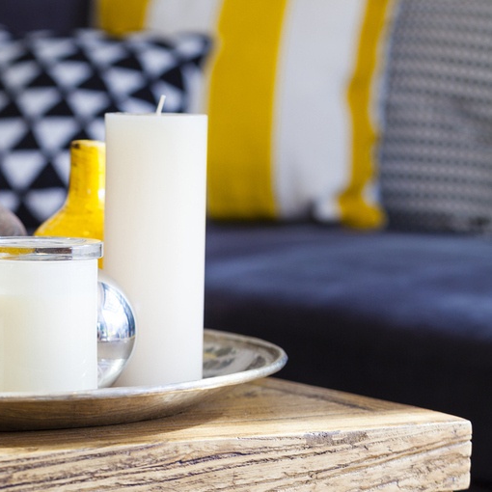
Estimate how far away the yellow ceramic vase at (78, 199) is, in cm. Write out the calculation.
Edges: (74, 140), (74, 237)
Actual size ~ 7.1 cm
Size in the image = 237 - 140 = 97 px
Focal length ~ 1990 px
Depth = focal length * actual size / size in the image = 1990 * 7.1 / 97 = 145.7 cm
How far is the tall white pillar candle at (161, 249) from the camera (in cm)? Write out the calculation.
Edges: (156, 114), (153, 387)
Actual size ~ 18.9 cm
Size in the image = sqrt((156 - 153)**2 + (387 - 114)**2) = 273 px
Depth = focal length * actual size / size in the image = 1990 * 18.9 / 273 = 137.8 cm
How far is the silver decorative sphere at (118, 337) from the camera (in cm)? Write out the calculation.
Edges: (102, 272), (102, 388)
Actual size ~ 7.8 cm
Size in the image = 388 - 272 = 116 px
Depth = focal length * actual size / size in the image = 1990 * 7.8 / 116 = 133.8 cm
